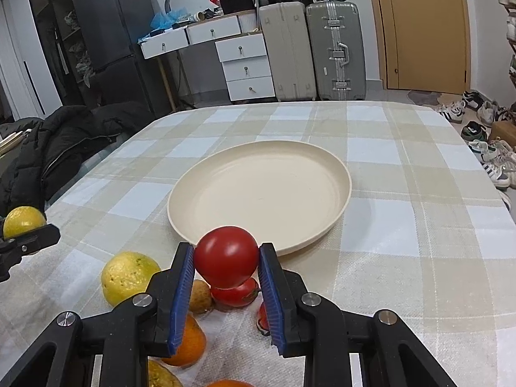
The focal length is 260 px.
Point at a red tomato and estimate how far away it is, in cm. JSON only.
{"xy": [228, 253], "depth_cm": 10.8}
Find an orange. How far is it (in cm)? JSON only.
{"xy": [191, 350], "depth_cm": 14.4}
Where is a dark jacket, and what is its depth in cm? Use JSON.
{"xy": [53, 153], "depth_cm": 69.3}
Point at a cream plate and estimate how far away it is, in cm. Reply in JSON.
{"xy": [284, 191], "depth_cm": 29.6}
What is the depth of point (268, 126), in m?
0.47
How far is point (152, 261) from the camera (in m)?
0.20
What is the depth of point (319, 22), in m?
1.37
